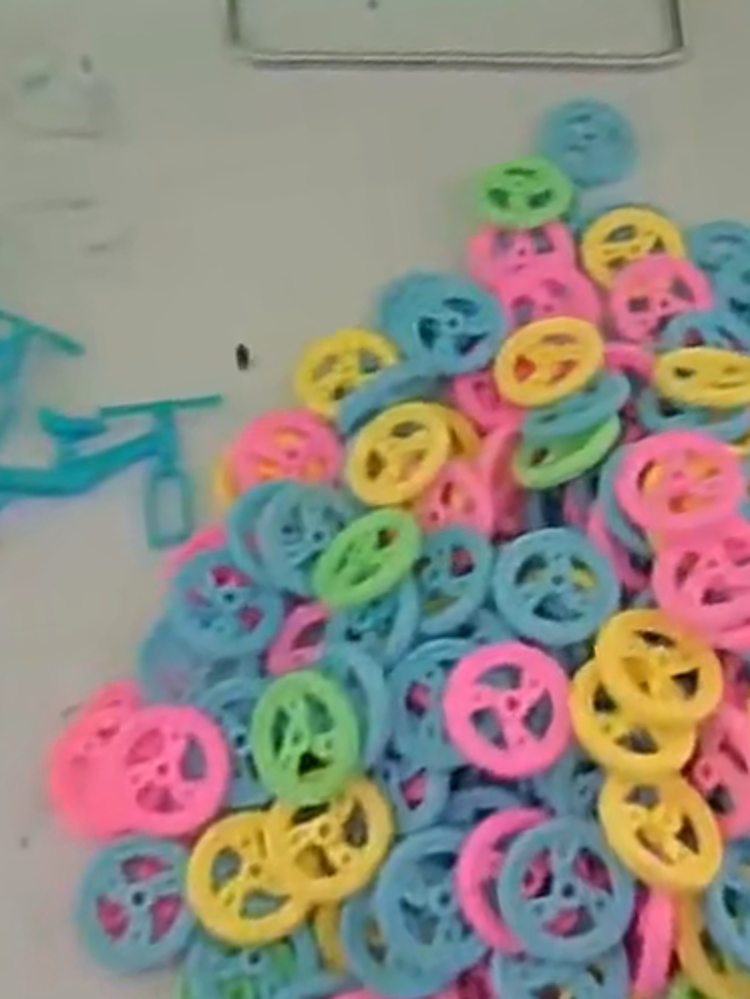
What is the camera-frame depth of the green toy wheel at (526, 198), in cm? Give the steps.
Edge pixels: (478, 193), (574, 193)
Real size across the line of sight: about 2.9 cm
Apparent size = 574 - 478 = 96 px
Focal length: about 1330 px
Depth = focal length * real size / apparent size = 1330 * 2.9 / 96 = 40.2 cm
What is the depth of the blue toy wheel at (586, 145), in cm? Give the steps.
Edge pixels: (536, 145), (636, 145)
Real size across the line of sight: about 3.1 cm
Apparent size = 636 - 536 = 100 px
Depth = focal length * real size / apparent size = 1330 * 3.1 / 100 = 41.2 cm
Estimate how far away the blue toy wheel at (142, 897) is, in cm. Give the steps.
Edge pixels: (135, 837), (135, 974)
Real size across the line of sight: about 3.2 cm
Apparent size = 974 - 837 = 137 px
Depth = focal length * real size / apparent size = 1330 * 3.2 / 137 = 31.1 cm
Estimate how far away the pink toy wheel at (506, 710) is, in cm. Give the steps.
Edge pixels: (506, 642), (506, 780)
Real size across the line of sight: about 3.1 cm
Apparent size = 780 - 642 = 138 px
Depth = focal length * real size / apparent size = 1330 * 3.1 / 138 = 29.9 cm
